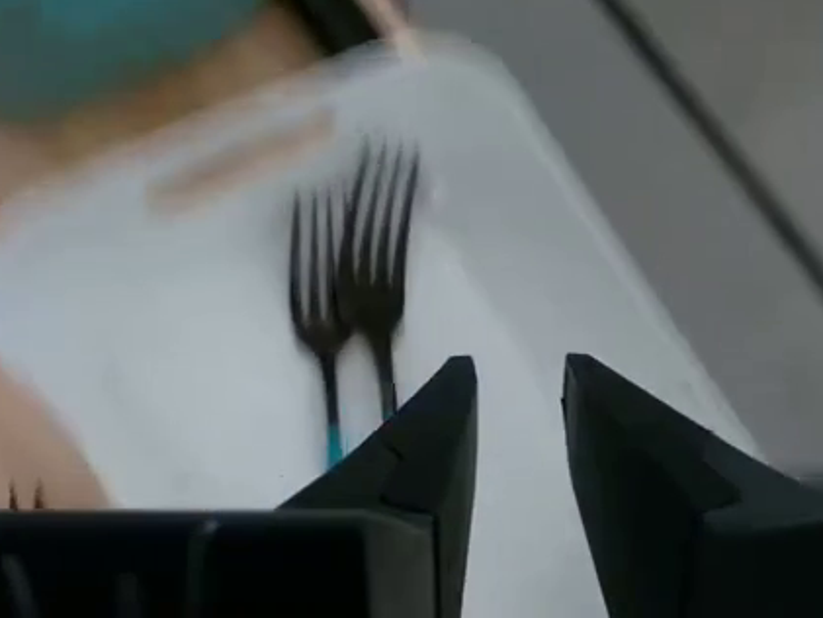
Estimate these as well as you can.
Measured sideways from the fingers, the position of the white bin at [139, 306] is 11 centimeters to the left.
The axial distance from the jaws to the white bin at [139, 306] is 9 centimeters.
